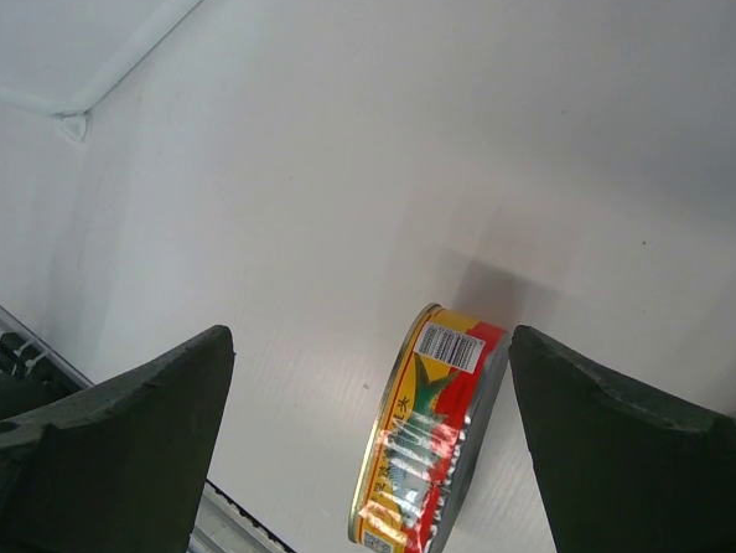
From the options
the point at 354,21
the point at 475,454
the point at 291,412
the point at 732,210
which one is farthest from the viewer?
the point at 291,412

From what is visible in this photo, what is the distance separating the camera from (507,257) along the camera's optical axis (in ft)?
0.919

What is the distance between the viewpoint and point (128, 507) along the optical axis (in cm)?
8.8

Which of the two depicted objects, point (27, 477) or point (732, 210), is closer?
point (27, 477)

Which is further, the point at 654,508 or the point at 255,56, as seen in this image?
the point at 255,56

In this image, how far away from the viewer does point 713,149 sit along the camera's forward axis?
0.234m

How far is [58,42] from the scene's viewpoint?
1.206 feet

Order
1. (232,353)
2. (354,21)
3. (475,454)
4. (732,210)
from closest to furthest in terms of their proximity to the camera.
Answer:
(232,353)
(732,210)
(475,454)
(354,21)

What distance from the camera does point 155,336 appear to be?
41.5 cm

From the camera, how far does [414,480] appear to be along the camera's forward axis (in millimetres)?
234

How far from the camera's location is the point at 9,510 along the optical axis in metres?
0.061

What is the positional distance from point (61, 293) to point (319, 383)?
0.998 feet

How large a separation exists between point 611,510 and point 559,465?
2.4cm

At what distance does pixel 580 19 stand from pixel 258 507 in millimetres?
388

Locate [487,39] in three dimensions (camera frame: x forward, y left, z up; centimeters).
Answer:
(28.4, -7.1, 14.0)

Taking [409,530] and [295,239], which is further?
[295,239]

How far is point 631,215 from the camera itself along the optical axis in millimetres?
251

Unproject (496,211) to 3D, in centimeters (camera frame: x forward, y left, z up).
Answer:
(28.3, -7.5, 3.8)

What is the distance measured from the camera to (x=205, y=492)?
0.387m

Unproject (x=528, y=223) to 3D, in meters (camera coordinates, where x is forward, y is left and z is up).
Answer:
(0.274, -0.092, 0.030)

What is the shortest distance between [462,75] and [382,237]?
0.111 m

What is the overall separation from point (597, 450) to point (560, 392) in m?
0.019

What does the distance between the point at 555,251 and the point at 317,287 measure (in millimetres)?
158
